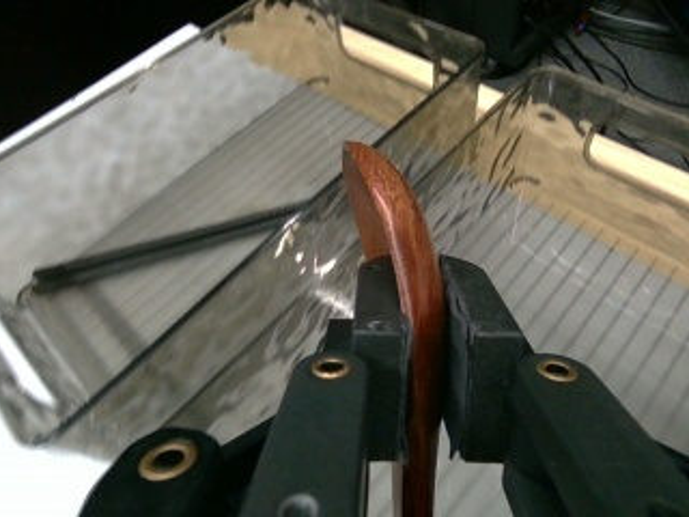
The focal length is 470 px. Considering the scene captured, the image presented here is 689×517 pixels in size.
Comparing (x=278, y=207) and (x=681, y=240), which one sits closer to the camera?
(x=681, y=240)

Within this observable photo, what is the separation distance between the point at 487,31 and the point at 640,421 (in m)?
1.208

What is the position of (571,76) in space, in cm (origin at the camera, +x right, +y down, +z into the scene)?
(10.9, -8.8, 21.8)

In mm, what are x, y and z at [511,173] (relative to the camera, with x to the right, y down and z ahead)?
(99, -50, 271)

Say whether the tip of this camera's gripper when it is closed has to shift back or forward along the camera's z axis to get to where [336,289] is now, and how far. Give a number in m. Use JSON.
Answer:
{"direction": "forward", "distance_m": 0.126}

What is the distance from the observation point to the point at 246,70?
12.63 inches

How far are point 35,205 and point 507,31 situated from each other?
3.863 feet

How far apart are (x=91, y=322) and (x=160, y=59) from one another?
0.158m

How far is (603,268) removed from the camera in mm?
239

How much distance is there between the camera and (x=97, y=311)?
0.910 ft

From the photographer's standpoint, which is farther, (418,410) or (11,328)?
(11,328)

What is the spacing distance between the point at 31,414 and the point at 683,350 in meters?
0.273

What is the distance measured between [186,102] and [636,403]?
11.80 inches

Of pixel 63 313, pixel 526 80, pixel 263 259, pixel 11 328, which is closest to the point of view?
pixel 263 259

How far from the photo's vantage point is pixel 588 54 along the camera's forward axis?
1.280 metres

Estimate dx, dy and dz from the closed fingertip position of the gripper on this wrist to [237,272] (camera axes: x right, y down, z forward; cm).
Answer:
(-5.6, -0.3, 7.2)

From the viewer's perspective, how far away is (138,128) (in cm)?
29.0

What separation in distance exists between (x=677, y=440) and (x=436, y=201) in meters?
0.144

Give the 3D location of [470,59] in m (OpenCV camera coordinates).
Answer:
(0.064, -0.101, 0.233)

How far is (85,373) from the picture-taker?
25.8 centimetres

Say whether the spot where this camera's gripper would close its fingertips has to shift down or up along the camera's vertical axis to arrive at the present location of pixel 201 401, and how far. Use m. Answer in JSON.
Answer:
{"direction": "down", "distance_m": 0.053}

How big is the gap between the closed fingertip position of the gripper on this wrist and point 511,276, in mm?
153

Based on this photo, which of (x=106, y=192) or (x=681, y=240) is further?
(x=106, y=192)

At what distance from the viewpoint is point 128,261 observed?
287mm

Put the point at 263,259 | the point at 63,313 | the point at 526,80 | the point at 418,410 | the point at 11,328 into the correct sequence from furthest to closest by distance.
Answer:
the point at 63,313 → the point at 11,328 → the point at 526,80 → the point at 263,259 → the point at 418,410

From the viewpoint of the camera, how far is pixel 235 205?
0.300m

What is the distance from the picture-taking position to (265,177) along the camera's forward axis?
30.7 centimetres
